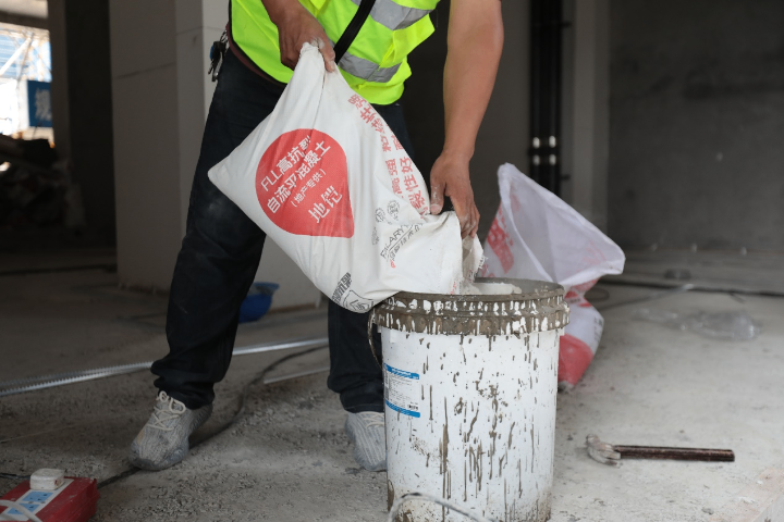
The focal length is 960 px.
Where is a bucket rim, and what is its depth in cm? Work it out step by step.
Location: (500, 297)
Endpoints: (391, 297), (563, 288)
Size in pixels = sqrt((563 - 391)^2 + (297 - 288)^2) = 172 px
True size ≈ 34.0 cm
Depth = focal length * true size / size in pixels = 960 * 34.0 / 172 = 189.8 cm
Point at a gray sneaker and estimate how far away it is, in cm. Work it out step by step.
Location: (166, 434)
Endpoints: (137, 467), (208, 405)
Size in pixels = sqrt((208 - 137)^2 + (467 - 405)^2) = 94 px
True size ≈ 21.4 cm
Depth = focal length * true size / size in pixels = 960 * 21.4 / 94 = 218.6 cm
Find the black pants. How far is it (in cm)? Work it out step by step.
Location: (237, 263)
Endpoints: (211, 400), (228, 54)
Size in pixels = sqrt((228 - 211)^2 + (400 - 54)^2) = 346 px
True size ≈ 80.4 cm
Depth = focal length * true size / size in pixels = 960 * 80.4 / 346 = 223.1 cm
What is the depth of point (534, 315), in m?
1.811
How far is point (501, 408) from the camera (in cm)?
181.5
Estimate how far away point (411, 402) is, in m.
1.851
